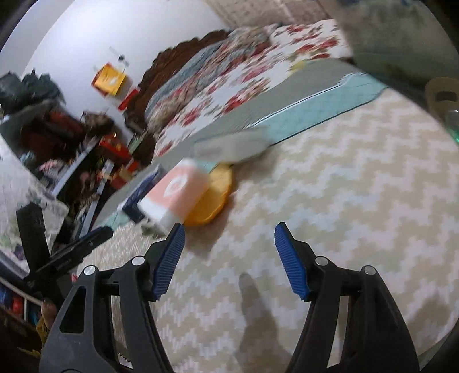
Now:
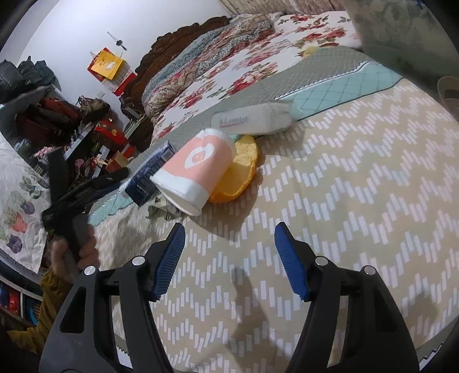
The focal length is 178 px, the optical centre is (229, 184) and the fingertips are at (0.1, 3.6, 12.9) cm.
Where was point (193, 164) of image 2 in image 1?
[170, 193]
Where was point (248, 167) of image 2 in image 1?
[221, 194]
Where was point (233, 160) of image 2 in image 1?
[209, 187]
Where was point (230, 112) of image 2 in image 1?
[207, 141]
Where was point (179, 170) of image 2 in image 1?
[159, 198]
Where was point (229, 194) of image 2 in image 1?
[199, 220]
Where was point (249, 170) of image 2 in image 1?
[221, 197]
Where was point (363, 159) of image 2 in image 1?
[330, 183]
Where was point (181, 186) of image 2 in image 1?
[158, 214]
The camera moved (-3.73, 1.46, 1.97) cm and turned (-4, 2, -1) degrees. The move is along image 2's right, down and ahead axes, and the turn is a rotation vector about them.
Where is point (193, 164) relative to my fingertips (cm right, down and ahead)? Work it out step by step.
Same point in image 1: (170, 193)
Lens distortion: too large to triangulate
Estimated depth ≈ 16.5 cm
Right of the camera = (x - centre x) × depth / focal length = (193 - 229) × 16.5 / 178 = -3.3 cm
Down from the camera = (y - centre y) × depth / focal length = (164 - 184) × 16.5 / 178 = -1.9 cm
From the fingertips = (right, down, depth) - fingertips = (-3.3, -1.9, 16.5) - (0.1, 3.6, 12.9) = (-3.4, -5.5, 3.6) cm
Between the fingers? no
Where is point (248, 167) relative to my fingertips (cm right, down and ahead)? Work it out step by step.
Same point in image 1: (221, 194)
Lens distortion: small
With the camera's turn undone = (221, 194) rotated by (4, -2, 1) degrees = (215, 181)
Parallax in x = 215 - 248 = -33 px
Pixels from centre = 215 - 229 = -14 px
Depth = (focal length × move right - pixels from centre × move ahead) / parallax = (178 × (-3.73) - (-14) × 1.97) / (-33) = (-663.94 - (-27.58)) / (-33) = -636.36 / (-33) = 19.3 cm
Right of the camera = (x - centre x) × depth / focal length = (248 - 229) × 19.3 / 178 = 2.1 cm
Down from the camera = (y - centre y) × depth / focal length = (167 - 184) × 19.3 / 178 = -1.8 cm
From the fingertips = (right, down, depth) - fingertips = (2.1, -1.8, 19.3) - (0.1, 3.6, 12.9) = (2.0, -5.4, 6.4) cm
Between the fingers? no
